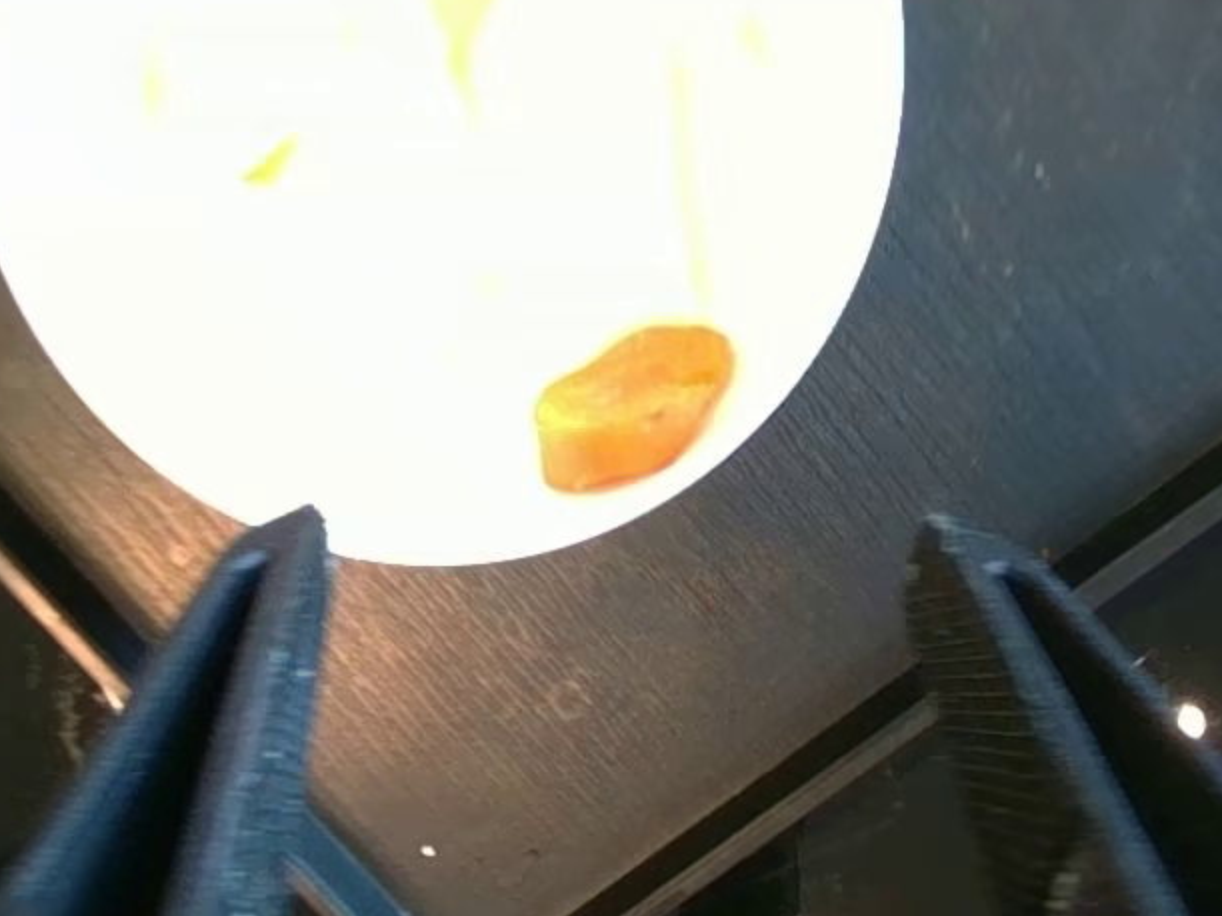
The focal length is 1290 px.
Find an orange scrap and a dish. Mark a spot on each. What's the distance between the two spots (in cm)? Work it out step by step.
Orange scrap: pixel (635, 401), depth ~ 18.4 cm
Dish: pixel (145, 277), depth ~ 19.1 cm
Offset across the image ~ 7.5 cm
Depth offset = 19.1 - 18.4 = 0.7 cm
Total distance = sqrt(offset across the image**2 + depth offset**2) = sqrt(7.5**2 + 0.7**2) = 7.5 cm
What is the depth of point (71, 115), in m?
0.181
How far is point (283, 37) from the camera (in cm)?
19.8
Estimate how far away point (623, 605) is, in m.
0.221
